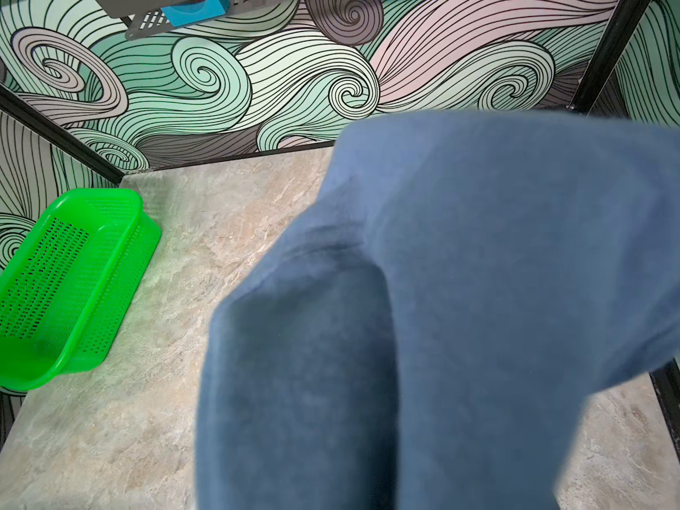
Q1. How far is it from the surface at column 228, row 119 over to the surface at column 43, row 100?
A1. 0.393 m

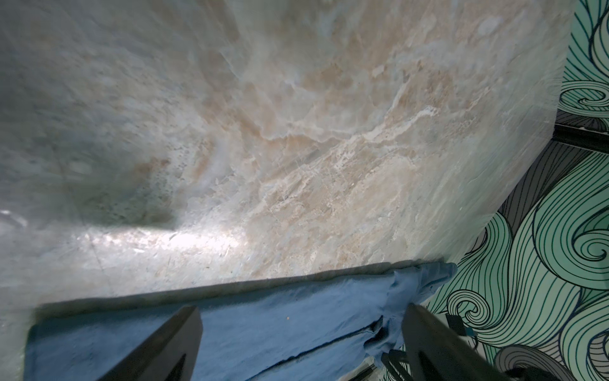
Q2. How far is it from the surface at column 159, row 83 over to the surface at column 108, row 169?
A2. 0.037 m

